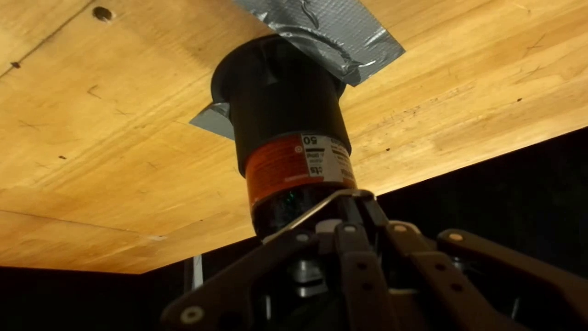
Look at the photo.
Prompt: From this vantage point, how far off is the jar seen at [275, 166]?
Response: It's roughly 20.2 centimetres from the lens.

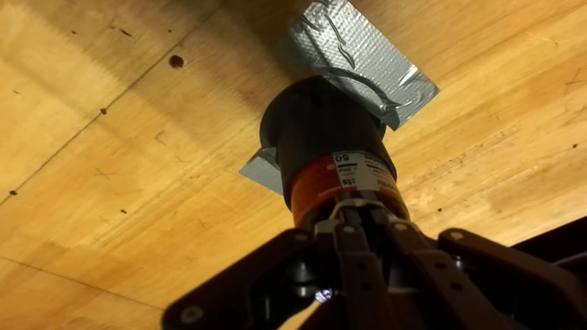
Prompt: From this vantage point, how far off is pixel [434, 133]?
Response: It's roughly 30.3 centimetres from the lens.

